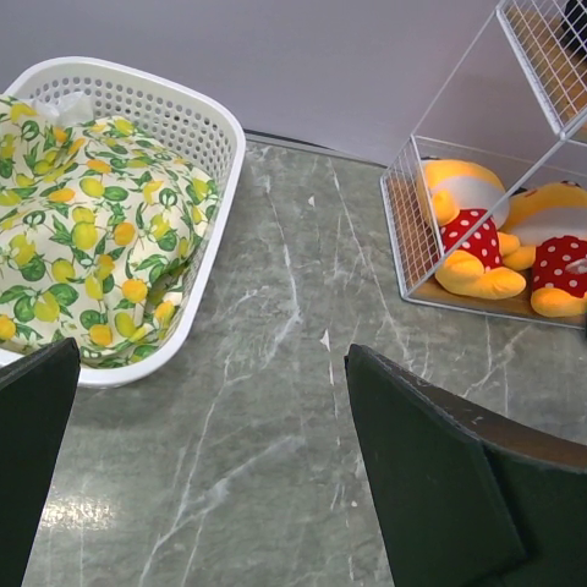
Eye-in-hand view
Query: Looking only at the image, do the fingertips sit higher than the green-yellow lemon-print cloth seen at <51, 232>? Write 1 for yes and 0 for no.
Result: 0
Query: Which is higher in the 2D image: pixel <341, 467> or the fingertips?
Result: the fingertips
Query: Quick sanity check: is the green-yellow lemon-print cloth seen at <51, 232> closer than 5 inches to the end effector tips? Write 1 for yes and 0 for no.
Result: 0
